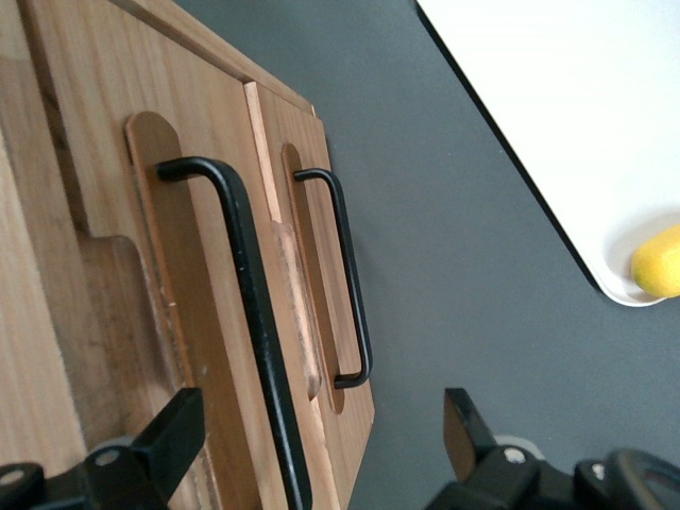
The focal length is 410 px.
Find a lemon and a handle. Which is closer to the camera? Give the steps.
Lemon: at (655, 268), depth ~ 33.3 cm
Handle: at (235, 202), depth ~ 15.6 cm
Depths: 15.6 < 33.3
Answer: handle
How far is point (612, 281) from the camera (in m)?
0.377
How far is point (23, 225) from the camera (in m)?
0.108
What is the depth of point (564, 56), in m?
0.360
